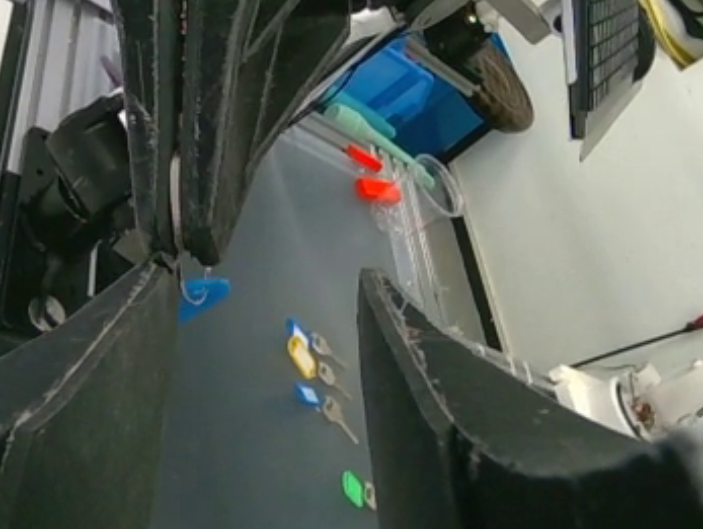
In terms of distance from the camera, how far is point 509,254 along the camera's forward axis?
8.852 ft

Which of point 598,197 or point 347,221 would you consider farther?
point 598,197

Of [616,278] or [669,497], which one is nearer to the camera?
[669,497]

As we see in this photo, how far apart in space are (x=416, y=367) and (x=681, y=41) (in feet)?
9.039

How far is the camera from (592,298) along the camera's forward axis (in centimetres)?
247.9

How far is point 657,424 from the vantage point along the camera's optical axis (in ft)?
3.446

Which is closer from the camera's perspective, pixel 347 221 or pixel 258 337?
pixel 258 337

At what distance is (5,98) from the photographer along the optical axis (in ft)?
2.186

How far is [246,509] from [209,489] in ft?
0.125

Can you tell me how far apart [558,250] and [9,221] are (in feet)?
7.186

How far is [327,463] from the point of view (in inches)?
29.57

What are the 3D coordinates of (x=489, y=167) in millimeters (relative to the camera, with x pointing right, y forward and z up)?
(482, 2839, 347)

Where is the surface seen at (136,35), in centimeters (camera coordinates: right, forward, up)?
(-3.8, 13.7, 4.1)

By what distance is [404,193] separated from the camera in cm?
110.5

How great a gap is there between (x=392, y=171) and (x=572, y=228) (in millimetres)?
1588

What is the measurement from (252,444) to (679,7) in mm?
2364

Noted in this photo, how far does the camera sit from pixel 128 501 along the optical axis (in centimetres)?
11.2

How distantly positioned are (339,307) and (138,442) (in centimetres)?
76.6

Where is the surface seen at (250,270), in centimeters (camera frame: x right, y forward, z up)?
(-10.2, 80.0, -0.5)

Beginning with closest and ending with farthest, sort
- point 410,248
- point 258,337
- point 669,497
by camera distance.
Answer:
point 669,497
point 258,337
point 410,248

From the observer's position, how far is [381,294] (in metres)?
0.124

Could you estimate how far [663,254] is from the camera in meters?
2.373

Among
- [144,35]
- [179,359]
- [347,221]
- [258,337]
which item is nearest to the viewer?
[144,35]
